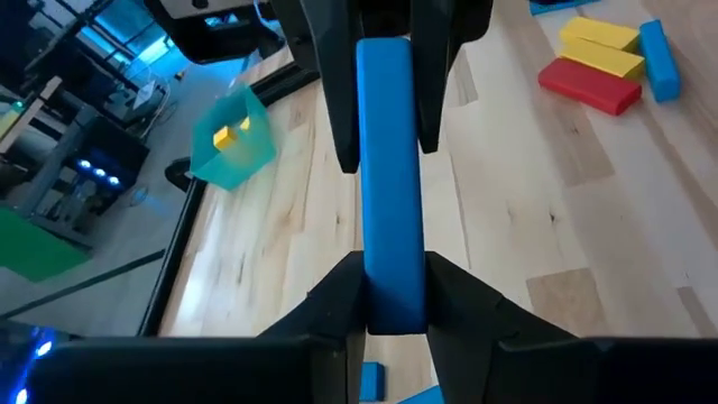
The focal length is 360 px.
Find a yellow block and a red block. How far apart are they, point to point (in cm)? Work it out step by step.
Yellow block: at (617, 37), depth ≈ 34.7 cm
Red block: at (595, 88), depth ≈ 33.2 cm
Offset across the image ≈ 6.2 cm
Depth offset = 34.7 - 33.2 = 1.5 cm
Total distance = sqrt(offset across the image^2 + depth offset^2) = sqrt(6.2^2 + 1.5^2) = 6.4 cm
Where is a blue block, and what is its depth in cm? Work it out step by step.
Location: (385, 72)
Opposite edges: (384, 39), (397, 333)
Size in pixels = sqrt((397 - 384)^2 + (333 - 39)^2) = 294 px
Real size ≈ 7.4 cm
Distance from the camera = focal length * real size / size in pixels = 360 * 7.4 / 294 = 9.1 cm
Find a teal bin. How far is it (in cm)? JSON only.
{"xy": [226, 167], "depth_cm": 57.8}
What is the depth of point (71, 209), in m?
3.390
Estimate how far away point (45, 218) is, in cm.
304.9
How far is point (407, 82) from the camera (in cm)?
9.3
